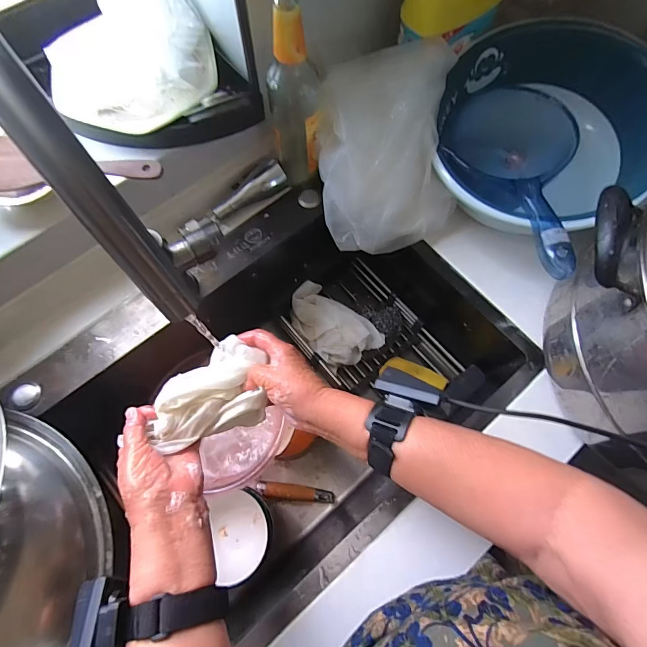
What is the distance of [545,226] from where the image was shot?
439mm

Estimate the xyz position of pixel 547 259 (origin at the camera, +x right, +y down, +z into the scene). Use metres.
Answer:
(0.254, -0.073, 0.434)

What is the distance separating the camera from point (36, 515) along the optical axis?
408 mm

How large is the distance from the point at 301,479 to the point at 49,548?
34.5 cm

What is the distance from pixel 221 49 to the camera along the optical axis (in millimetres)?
496

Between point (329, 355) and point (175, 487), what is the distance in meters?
0.351

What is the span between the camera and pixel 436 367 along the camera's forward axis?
682 millimetres

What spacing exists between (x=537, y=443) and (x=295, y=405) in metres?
0.319

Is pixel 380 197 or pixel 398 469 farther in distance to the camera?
pixel 380 197

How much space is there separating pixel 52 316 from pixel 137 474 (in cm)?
30.2

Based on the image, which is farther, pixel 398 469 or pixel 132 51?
pixel 132 51

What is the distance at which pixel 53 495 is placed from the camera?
420mm

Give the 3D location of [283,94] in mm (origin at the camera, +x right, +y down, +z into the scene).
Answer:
(-48, -270, 452)

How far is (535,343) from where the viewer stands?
1.657 feet

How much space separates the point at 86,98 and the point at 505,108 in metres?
0.542

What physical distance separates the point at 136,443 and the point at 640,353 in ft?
1.506

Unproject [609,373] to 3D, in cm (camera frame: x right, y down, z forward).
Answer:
(27.6, 4.8, 36.8)

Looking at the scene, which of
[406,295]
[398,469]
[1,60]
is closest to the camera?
[1,60]

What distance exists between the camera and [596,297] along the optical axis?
38.4cm

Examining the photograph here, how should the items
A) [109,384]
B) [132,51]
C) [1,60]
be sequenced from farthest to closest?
1. [109,384]
2. [132,51]
3. [1,60]

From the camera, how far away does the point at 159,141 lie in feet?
1.533

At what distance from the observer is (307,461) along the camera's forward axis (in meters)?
0.652

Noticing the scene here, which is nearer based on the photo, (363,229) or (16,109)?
(16,109)
